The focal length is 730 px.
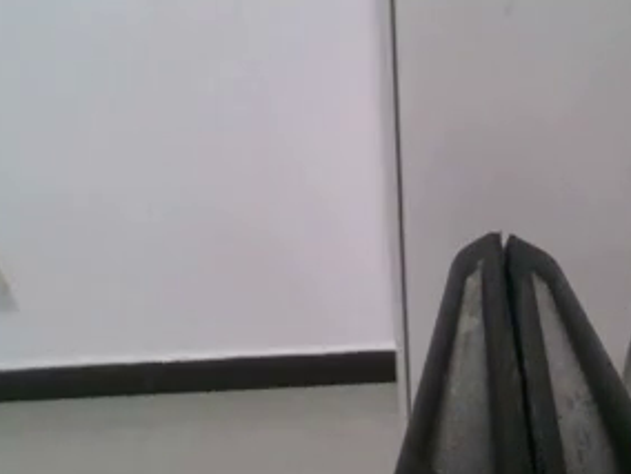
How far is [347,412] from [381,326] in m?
0.143

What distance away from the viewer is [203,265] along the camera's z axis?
37.75 inches

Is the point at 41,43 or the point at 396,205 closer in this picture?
the point at 396,205

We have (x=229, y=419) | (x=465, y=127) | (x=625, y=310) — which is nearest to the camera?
(x=465, y=127)

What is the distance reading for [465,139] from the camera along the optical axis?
52.9cm

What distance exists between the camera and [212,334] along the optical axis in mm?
1036

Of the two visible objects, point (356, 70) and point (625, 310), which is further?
point (356, 70)

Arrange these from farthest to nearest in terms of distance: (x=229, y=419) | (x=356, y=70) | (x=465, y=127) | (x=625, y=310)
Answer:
(x=229, y=419) > (x=356, y=70) > (x=625, y=310) > (x=465, y=127)

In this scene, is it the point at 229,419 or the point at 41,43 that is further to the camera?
the point at 229,419

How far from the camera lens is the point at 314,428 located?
1.028 metres

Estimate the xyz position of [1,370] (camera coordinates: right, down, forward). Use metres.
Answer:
(-0.429, 0.188, 1.088)

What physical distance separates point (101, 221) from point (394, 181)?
49.1 cm

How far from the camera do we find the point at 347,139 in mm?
832

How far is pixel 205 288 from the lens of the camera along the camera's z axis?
98.3cm

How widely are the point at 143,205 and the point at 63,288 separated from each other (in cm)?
17.9

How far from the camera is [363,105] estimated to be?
795 mm

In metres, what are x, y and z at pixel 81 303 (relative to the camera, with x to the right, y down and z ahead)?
(-0.298, 0.089, 1.009)

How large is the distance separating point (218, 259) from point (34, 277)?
0.760 ft

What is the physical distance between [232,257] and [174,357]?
0.207 meters

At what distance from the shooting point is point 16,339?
1055 millimetres

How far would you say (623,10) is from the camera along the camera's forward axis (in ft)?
1.534

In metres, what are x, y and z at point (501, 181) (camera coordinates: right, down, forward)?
(0.143, -0.044, 0.553)

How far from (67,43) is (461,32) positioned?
1.508 ft
